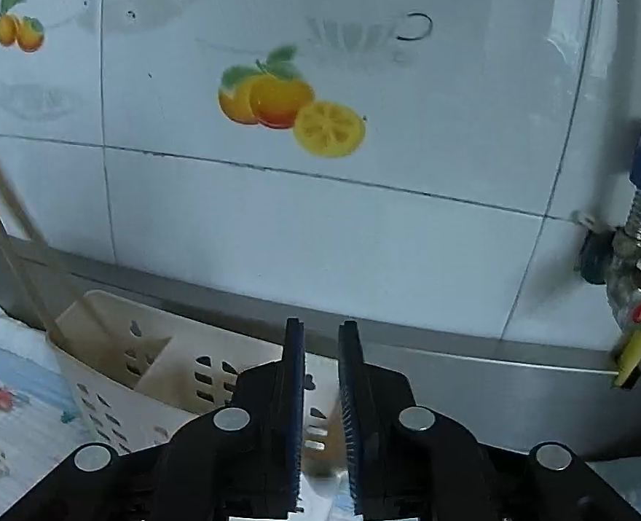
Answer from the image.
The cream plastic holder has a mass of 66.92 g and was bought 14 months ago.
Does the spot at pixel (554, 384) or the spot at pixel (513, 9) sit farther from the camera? The spot at pixel (554, 384).
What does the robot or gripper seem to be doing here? Handling chopsticks or a utensil holder
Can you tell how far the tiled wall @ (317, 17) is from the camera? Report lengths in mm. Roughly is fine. 245 mm.
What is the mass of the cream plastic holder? The cream plastic holder has a mass of 66.92 g.
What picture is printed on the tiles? The tiles have orange-coloured fruit with green leaves printed on them.
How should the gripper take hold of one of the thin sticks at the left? Close gently around the upper part of one stick and lift it along its length so it doesn't catch.
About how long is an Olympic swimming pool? 50 metres
